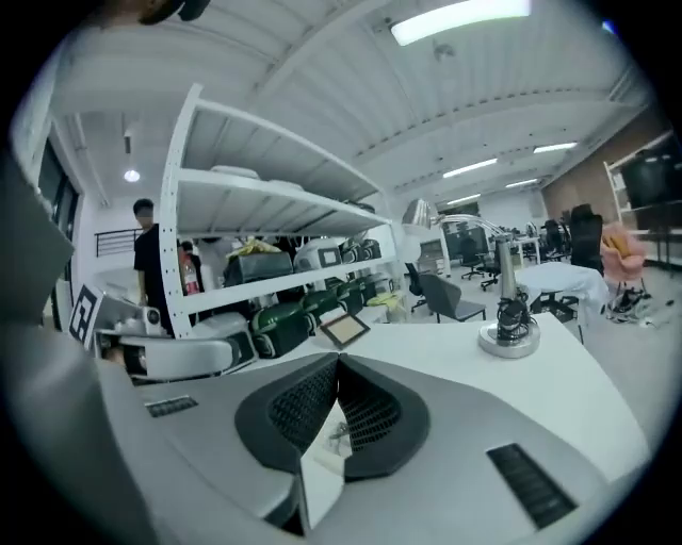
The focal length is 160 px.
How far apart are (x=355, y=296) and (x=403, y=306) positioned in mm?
830

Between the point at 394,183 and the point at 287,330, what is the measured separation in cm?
426.5

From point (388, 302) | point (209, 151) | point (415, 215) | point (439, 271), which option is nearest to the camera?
point (415, 215)

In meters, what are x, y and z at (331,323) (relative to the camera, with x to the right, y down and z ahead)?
(-0.033, 0.184, 0.560)

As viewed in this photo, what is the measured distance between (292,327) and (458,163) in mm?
4578

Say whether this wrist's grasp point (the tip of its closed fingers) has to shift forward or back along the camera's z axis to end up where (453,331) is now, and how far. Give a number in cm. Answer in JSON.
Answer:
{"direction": "forward", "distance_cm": 29.5}

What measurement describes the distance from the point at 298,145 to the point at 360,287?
1155mm

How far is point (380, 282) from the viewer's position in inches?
62.88

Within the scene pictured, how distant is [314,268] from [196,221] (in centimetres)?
77.2

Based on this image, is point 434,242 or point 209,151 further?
point 434,242

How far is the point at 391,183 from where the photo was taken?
3.727 metres

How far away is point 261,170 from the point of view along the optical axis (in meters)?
1.007

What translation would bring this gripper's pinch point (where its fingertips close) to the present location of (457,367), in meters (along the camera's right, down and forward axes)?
(0.251, 0.148, 0.157)

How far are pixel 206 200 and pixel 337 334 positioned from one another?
0.781m

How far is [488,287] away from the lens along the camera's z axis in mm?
2539

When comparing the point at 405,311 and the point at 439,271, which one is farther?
the point at 439,271

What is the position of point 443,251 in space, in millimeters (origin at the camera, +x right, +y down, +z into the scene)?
(3150, -617, 4430)

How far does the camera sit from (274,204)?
804 mm

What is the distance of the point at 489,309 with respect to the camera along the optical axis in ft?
5.841

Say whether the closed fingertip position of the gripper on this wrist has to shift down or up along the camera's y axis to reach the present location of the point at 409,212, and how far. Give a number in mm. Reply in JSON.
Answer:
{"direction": "up", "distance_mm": 169}

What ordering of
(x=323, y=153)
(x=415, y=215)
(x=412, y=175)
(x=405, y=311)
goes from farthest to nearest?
(x=412, y=175) → (x=405, y=311) → (x=323, y=153) → (x=415, y=215)

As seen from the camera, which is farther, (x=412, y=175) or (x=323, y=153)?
(x=412, y=175)

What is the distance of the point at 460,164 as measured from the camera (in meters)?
2.885

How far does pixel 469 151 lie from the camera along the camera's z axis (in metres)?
2.358

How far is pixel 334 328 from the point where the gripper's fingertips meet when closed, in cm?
45.8

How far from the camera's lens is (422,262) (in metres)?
4.704

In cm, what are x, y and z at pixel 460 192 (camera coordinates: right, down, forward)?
(356.4, -237.7, 385.2)
